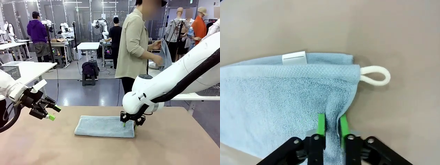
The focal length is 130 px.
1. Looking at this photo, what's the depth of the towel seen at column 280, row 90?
~0.143 m
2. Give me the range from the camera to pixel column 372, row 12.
~0.121 m
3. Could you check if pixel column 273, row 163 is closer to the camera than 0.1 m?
Yes
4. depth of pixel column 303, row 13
~0.134 m
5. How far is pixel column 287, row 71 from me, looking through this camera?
~0.136 m
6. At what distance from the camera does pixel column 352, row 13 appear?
~0.126 m
